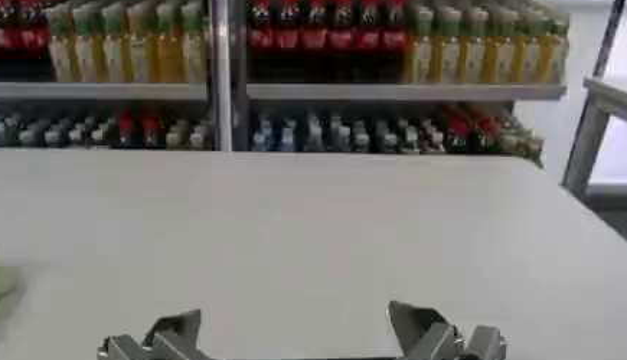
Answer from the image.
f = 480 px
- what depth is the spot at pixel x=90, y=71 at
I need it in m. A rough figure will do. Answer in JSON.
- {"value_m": 1.3}
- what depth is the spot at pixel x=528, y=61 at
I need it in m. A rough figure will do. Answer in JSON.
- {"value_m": 1.4}
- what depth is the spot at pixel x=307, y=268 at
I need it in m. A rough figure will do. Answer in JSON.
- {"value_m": 0.4}
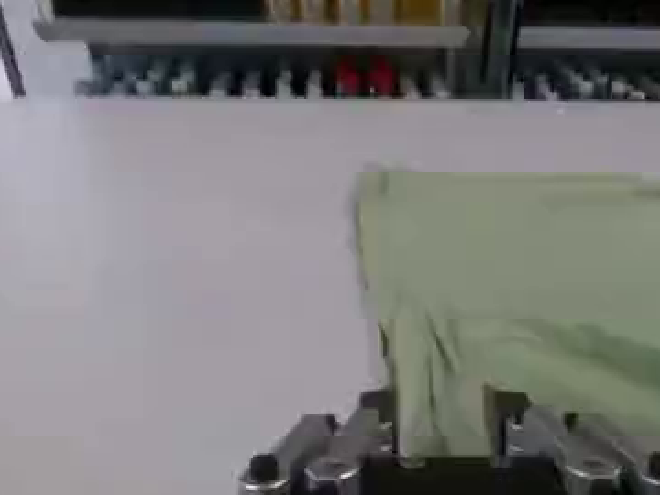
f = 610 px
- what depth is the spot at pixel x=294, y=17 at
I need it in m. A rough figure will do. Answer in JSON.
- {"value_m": 1.3}
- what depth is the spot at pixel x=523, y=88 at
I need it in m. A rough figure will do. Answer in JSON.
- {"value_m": 1.4}
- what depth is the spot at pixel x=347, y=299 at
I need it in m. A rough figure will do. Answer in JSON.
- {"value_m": 0.4}
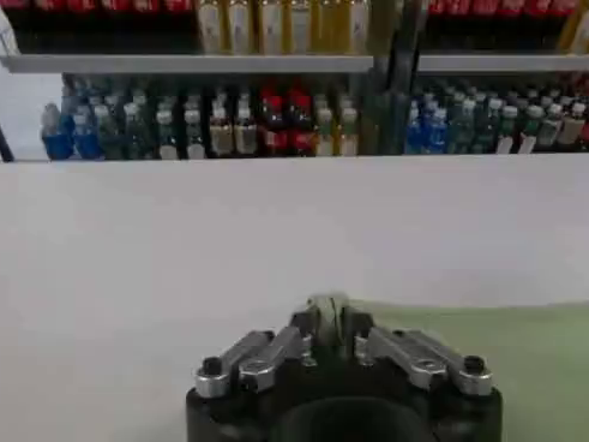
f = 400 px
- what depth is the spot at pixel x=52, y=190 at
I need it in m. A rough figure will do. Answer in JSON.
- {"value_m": 0.3}
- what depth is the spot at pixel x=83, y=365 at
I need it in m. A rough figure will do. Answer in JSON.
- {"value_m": 0.2}
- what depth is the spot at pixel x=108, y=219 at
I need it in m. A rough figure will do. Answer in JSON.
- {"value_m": 0.3}
